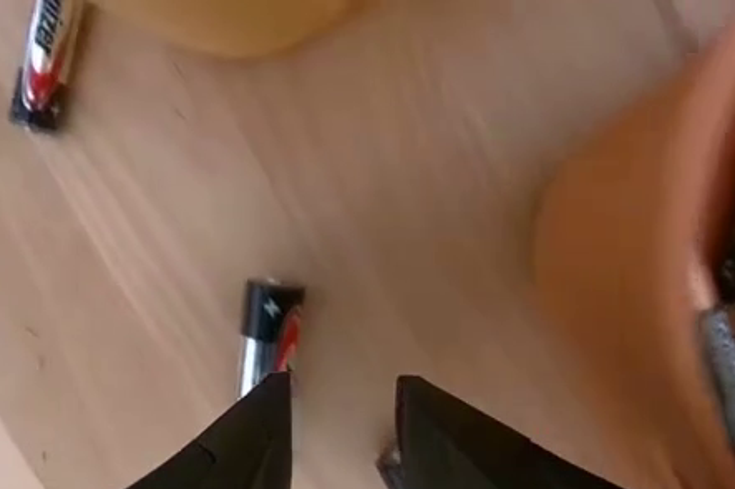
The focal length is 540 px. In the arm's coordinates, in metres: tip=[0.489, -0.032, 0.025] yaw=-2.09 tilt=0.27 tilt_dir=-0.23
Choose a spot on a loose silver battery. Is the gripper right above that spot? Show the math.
Loose silver battery: pixel (267, 337)
Going straight down, the gripper lands at: (353, 371)
Error right in the image ≈ -0.021 m
Error up in the image ≈ 0.010 m
Image right, in the arm's axes = (cos(yaw), sin(yaw)) = (cos(-2.09), sin(-2.09)) = (-0.496, -0.868)
Image up, in the arm's axes = (-sin(yaw), cos(yaw)) = (0.868, -0.496)
Move = error right × image right + error up × image up = -0.021 × (-0.496, -0.868) + 0.010 × (0.868, -0.496) = (0.019, 0.013) m
Target = tip + move = (0.489, -0.032) + (0.019, 0.013) = (0.508, -0.019) m
Distance to move = √(0.019² + 0.013²) = 0.023 m
Lined up (within 0.02 m)? 0.023 ≥ 0.02, so no
